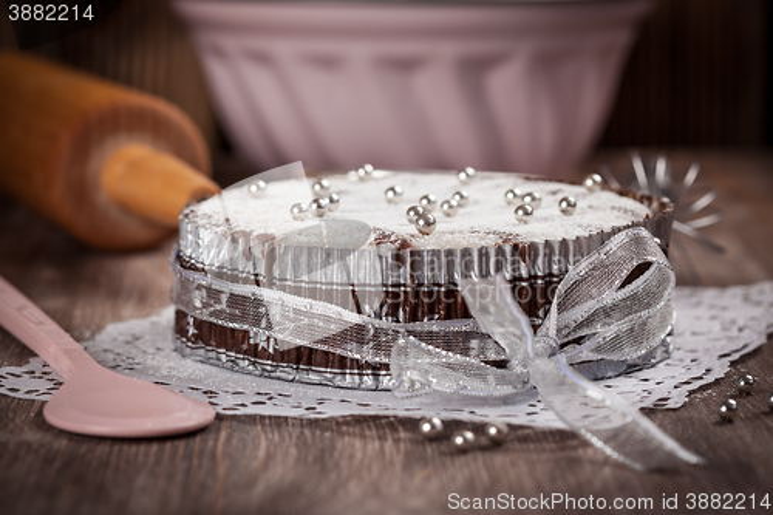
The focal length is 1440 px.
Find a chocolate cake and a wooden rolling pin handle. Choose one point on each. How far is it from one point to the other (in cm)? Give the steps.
Chocolate cake: pixel (387, 255), depth ≈ 45.7 cm
Wooden rolling pin handle: pixel (153, 183), depth ≈ 65.8 cm
Offset across the image ≈ 11.2 cm
Depth offset = 65.8 - 45.7 = 20.1 cm
Distance = √(offset across the image² + depth offset²) = √(11.2² + 20.1²) = 23.0 cm
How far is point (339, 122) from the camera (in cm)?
74.6
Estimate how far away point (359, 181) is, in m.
0.563
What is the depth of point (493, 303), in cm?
44.6
